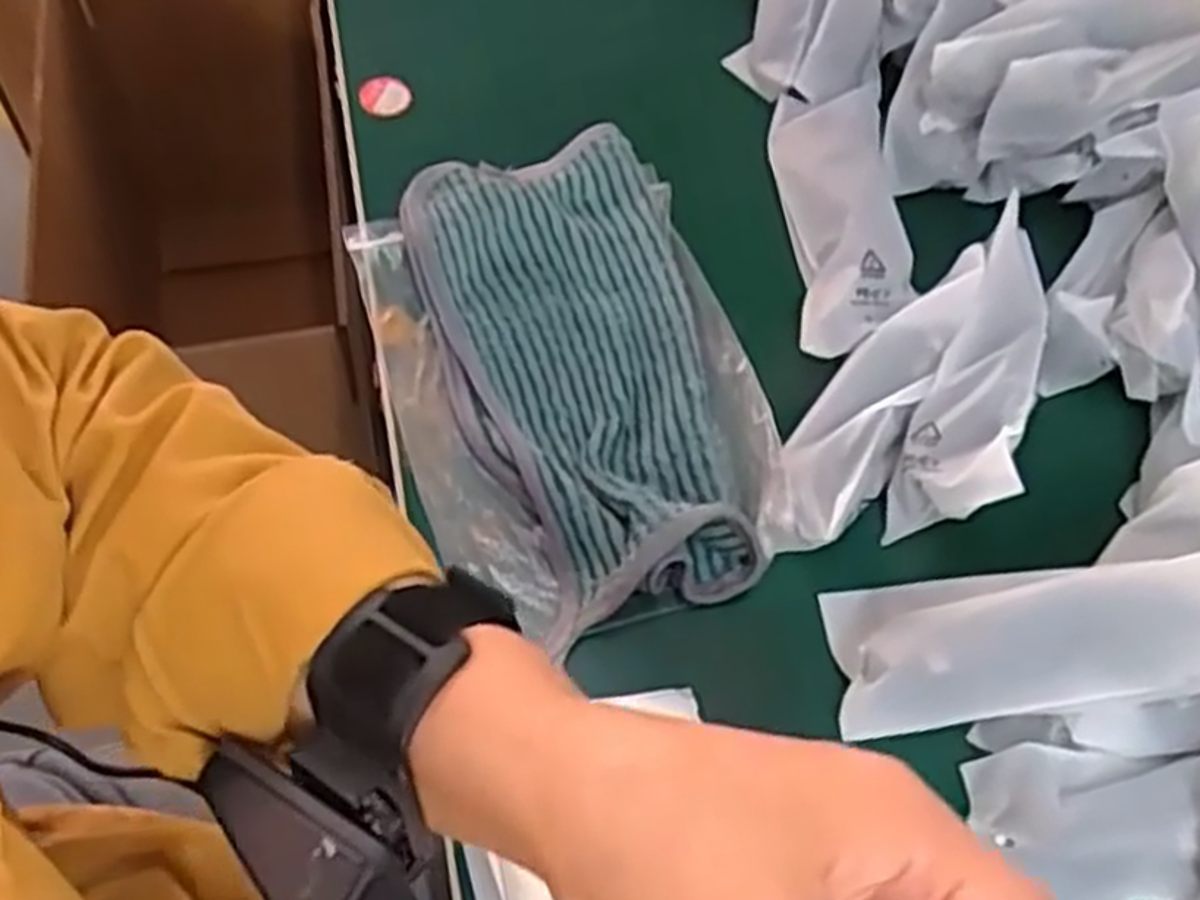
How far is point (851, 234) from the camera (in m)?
0.489
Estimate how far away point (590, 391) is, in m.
0.449
